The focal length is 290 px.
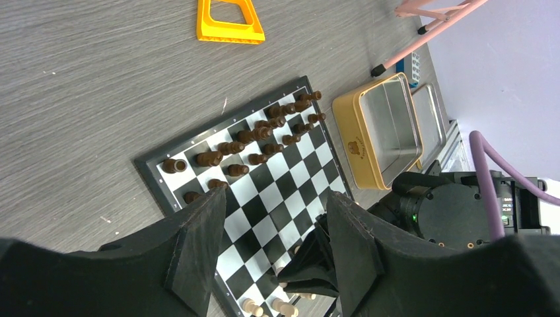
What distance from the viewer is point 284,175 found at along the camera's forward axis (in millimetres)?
410

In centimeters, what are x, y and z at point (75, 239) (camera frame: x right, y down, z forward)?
(-19.2, 7.5, 26.5)

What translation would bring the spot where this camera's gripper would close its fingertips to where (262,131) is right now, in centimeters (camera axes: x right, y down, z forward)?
(-1.7, -5.0, 18.3)

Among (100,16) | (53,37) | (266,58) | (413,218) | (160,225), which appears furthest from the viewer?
(266,58)

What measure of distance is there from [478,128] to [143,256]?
102.8cm

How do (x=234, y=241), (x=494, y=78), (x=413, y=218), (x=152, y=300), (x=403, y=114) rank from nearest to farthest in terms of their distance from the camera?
(x=152, y=300)
(x=413, y=218)
(x=234, y=241)
(x=403, y=114)
(x=494, y=78)

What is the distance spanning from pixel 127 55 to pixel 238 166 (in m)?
0.169

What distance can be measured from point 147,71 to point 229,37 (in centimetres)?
11.3

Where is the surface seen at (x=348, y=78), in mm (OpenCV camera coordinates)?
(131, -153, 545)

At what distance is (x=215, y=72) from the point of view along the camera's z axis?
0.367 meters

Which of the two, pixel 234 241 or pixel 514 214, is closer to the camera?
pixel 514 214

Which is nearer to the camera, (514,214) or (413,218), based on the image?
(413,218)

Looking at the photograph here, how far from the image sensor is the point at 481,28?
2.369ft

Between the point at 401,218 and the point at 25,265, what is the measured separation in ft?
0.908

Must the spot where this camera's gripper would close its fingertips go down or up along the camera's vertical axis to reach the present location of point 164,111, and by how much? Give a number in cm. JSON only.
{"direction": "up", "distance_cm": 7.3}

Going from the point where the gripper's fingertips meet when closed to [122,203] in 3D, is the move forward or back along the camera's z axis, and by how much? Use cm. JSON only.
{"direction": "forward", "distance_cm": 14.2}

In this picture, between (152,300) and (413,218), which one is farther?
(413,218)

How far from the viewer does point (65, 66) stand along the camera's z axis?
266 millimetres

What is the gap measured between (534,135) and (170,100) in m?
0.947

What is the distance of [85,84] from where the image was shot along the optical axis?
276mm

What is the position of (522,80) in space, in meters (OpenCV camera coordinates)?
(0.626, -0.204, 0.730)

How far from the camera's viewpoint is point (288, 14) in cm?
45.4

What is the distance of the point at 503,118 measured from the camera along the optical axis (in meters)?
0.805

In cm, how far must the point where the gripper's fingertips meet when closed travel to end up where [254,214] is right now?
23.3

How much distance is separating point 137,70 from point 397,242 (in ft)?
1.042

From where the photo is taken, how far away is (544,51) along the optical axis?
2.210 feet

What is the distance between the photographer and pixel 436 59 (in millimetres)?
825
